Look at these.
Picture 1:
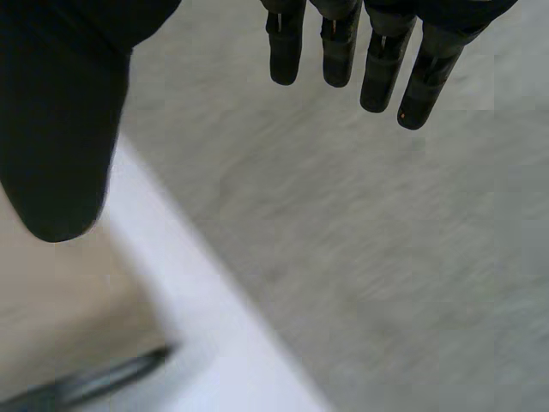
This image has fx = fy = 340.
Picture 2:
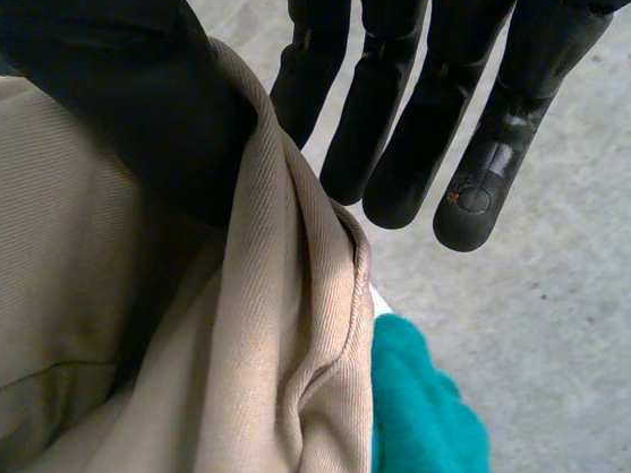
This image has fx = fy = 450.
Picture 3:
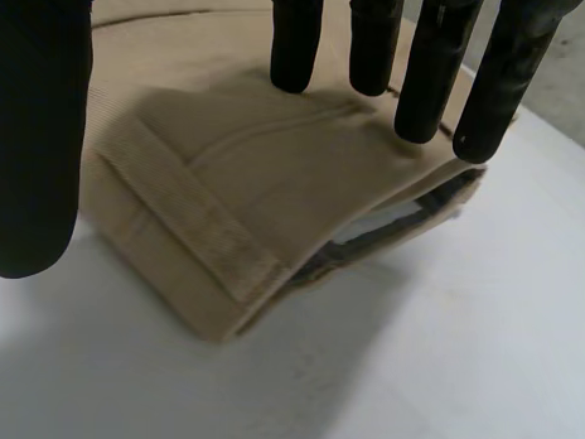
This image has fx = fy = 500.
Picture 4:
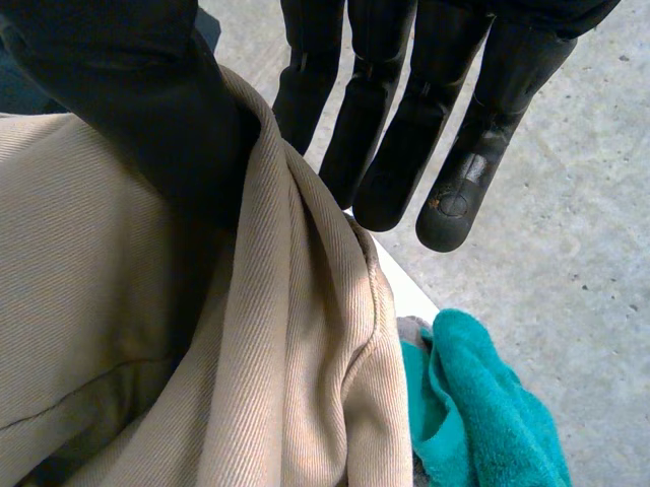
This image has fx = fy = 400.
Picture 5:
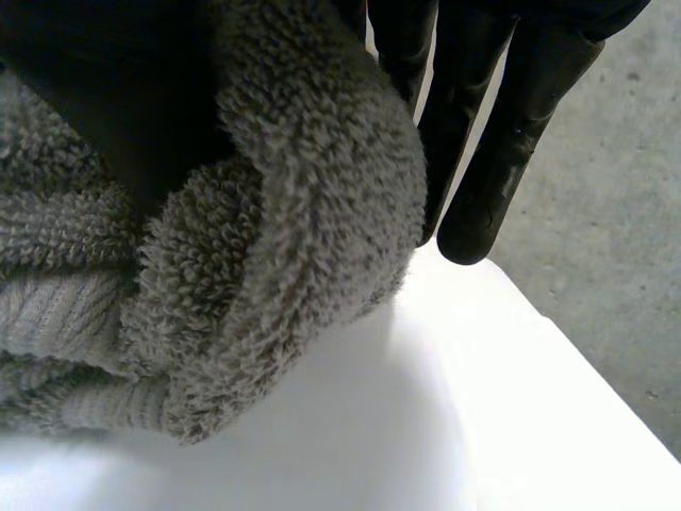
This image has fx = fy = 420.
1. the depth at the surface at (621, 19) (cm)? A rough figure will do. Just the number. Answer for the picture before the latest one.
54
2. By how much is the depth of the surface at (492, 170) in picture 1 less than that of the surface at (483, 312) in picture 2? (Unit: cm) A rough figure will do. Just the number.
18
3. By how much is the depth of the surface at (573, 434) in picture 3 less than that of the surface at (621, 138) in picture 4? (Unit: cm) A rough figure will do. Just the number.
40
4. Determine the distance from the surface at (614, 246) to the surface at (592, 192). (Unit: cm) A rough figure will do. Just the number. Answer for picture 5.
8
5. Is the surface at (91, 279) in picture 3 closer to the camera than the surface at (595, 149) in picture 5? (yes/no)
yes
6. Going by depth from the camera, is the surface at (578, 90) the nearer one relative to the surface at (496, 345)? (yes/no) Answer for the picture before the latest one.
yes
